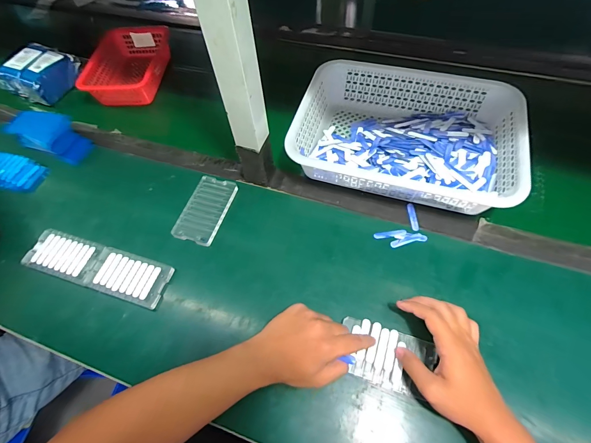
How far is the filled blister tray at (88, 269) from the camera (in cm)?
48.4
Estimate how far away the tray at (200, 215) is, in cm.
52.6
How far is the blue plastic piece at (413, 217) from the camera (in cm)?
49.9
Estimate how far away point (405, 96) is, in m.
0.505
